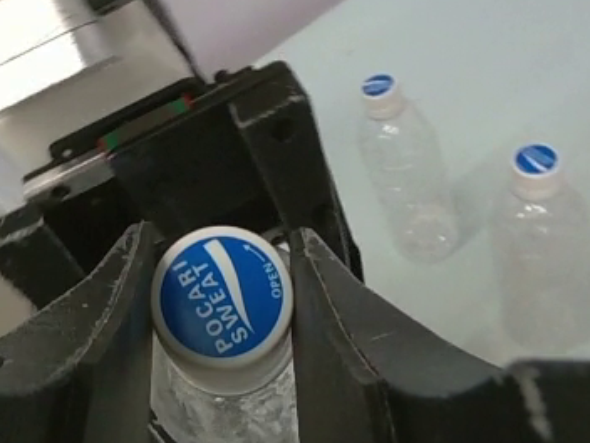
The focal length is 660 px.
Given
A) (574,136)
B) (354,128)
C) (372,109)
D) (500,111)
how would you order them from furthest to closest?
(354,128) > (500,111) > (574,136) > (372,109)

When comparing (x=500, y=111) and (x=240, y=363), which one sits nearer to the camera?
(x=240, y=363)

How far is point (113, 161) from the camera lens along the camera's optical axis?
0.180m

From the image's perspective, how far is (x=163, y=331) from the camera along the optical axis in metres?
0.114

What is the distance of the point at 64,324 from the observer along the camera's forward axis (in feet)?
0.284

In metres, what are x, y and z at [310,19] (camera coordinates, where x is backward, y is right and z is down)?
(-0.999, 0.024, -0.313)

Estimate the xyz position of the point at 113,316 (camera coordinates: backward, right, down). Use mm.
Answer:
(-91, -25, 13)

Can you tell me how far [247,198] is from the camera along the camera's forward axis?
0.208 metres

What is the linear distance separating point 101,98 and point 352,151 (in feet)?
1.941

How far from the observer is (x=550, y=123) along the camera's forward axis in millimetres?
692

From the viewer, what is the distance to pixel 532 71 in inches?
29.18

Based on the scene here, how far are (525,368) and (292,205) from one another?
0.159m

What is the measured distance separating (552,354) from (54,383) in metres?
0.558

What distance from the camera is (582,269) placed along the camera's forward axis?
48.6cm

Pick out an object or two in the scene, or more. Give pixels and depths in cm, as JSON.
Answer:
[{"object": "round blue plastic cap", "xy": [223, 291], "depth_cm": 12.4}]

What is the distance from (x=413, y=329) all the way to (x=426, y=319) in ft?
1.761

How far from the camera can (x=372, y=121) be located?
51.8cm

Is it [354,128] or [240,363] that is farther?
[354,128]
